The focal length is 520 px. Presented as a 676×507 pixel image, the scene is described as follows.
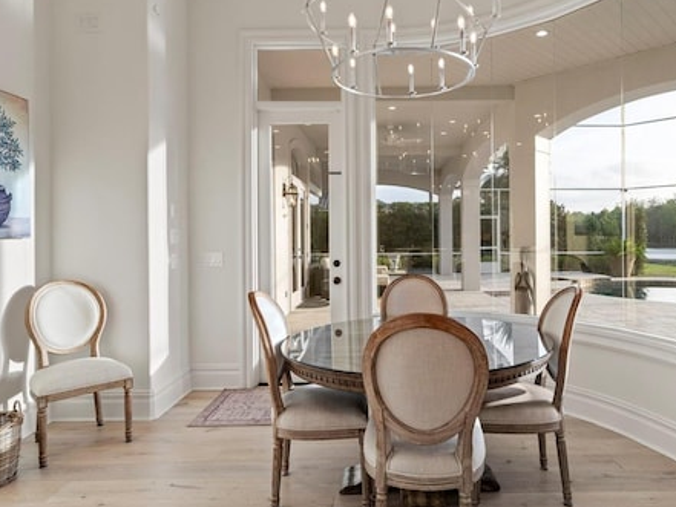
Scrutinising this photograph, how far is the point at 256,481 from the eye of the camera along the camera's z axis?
2.80 meters

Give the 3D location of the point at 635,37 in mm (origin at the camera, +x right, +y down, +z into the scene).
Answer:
(1963, -1427, 3221)

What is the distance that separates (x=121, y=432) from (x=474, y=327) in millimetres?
2365

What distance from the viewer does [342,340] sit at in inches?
109

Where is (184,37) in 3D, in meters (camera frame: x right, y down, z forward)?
(-1.23, -1.76, 4.34)

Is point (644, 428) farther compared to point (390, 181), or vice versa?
point (390, 181)

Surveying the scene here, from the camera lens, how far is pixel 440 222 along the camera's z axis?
432cm

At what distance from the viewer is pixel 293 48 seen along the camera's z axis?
4.41 meters

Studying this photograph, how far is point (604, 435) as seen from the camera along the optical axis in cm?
317

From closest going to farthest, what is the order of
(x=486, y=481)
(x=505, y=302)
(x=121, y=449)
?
(x=486, y=481), (x=121, y=449), (x=505, y=302)

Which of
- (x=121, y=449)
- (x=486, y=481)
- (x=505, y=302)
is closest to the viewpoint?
(x=486, y=481)

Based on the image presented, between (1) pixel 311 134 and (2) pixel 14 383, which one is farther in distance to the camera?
(1) pixel 311 134

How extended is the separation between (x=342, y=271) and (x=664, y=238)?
2.44 m

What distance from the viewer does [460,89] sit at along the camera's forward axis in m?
4.16

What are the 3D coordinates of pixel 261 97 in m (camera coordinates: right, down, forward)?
(-0.64, -1.34, 4.53)

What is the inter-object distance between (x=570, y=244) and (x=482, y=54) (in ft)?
5.61

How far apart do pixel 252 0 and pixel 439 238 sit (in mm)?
2507

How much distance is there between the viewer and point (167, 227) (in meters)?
4.05

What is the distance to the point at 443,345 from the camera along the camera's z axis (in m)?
1.80

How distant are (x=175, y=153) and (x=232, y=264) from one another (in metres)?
0.97

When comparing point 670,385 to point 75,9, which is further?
point 75,9

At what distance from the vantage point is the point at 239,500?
262 cm

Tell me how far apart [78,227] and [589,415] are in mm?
3717
